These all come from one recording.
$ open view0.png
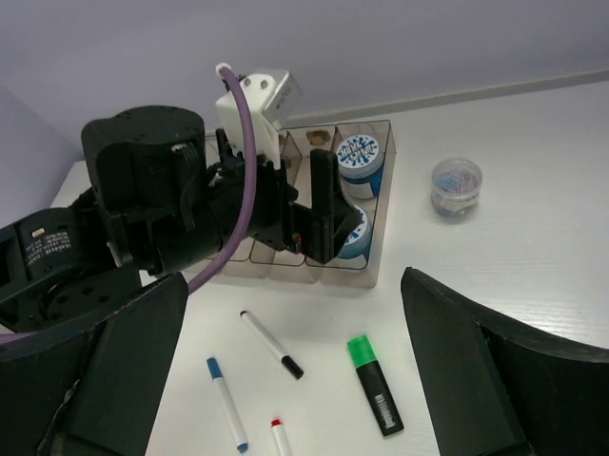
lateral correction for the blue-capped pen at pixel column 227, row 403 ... left
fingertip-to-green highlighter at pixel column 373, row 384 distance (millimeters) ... 305
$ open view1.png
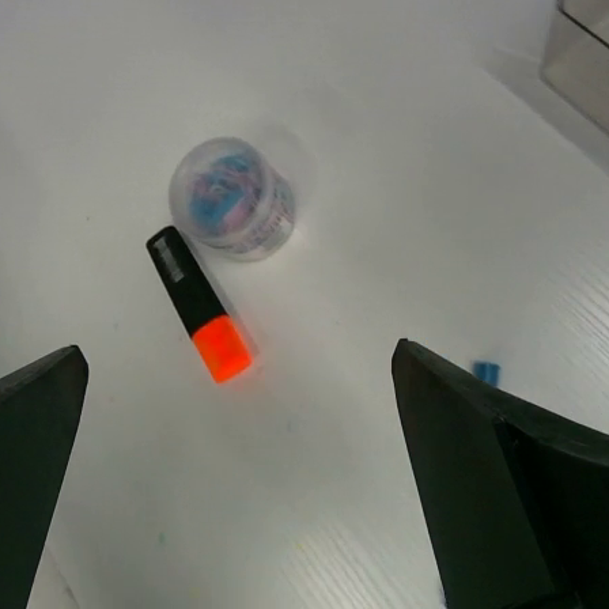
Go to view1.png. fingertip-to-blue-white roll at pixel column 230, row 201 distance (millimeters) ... 161
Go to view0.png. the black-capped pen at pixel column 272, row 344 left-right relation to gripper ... left
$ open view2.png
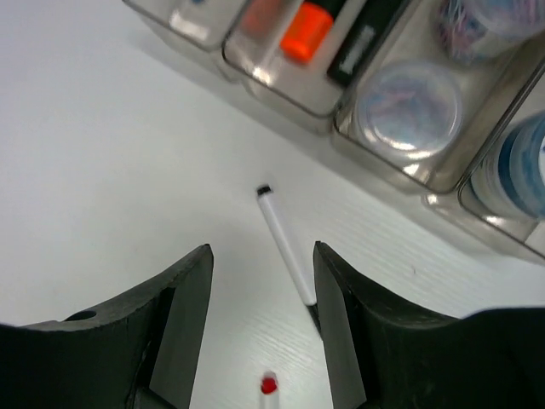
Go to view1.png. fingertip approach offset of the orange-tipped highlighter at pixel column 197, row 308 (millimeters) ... 119
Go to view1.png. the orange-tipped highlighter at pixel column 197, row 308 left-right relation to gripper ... left
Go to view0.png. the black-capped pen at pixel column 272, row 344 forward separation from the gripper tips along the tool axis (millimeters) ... 114
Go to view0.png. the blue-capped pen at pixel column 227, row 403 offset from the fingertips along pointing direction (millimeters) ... 50
